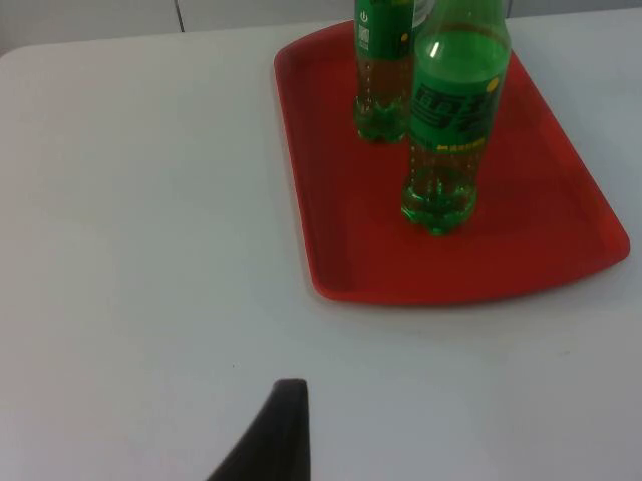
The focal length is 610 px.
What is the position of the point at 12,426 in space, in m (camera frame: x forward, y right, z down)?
(0.415, -0.209, 0.117)

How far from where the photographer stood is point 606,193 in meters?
0.546

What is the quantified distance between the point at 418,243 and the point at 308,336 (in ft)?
0.411

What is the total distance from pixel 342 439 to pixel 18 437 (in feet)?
0.702

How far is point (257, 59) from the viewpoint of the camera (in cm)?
68.9

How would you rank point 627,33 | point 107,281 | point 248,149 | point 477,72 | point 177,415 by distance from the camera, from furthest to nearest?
point 627,33 > point 248,149 > point 107,281 > point 177,415 > point 477,72

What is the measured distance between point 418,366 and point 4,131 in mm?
467

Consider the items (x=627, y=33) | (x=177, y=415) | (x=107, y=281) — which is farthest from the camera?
(x=627, y=33)

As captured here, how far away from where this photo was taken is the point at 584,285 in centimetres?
48.2

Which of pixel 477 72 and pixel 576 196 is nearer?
pixel 477 72

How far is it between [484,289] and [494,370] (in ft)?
0.213

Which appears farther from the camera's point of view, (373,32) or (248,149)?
(248,149)

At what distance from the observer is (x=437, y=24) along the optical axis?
1.302ft

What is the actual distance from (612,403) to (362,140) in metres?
0.314

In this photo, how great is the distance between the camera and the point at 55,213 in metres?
0.540

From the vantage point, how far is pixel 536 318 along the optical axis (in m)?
0.463

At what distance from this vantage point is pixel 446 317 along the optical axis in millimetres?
465

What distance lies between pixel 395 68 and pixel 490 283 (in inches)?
7.77

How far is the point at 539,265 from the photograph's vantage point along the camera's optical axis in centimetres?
49.1

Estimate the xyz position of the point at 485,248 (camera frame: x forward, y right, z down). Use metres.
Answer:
(0.504, 0.131, -0.003)

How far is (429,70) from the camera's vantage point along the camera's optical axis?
0.402 meters

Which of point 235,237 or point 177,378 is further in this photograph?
point 235,237

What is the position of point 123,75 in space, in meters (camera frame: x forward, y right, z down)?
(0.673, -0.218, -0.191)
